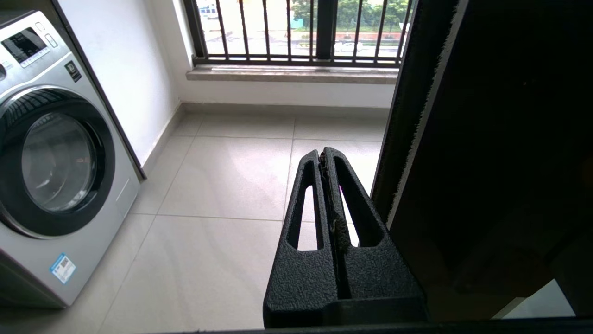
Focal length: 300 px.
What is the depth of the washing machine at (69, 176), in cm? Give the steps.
Actual span ≈ 93.1 cm
Opposite edges: (69, 49), (69, 305)
Span in pixels = 305 - 49 = 256 px
Depth = focal length · actual span / span in pixels = 300 · 93.1 / 256 = 109.1 cm
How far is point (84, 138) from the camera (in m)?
1.126
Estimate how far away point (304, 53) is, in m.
1.964
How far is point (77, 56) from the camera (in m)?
1.145
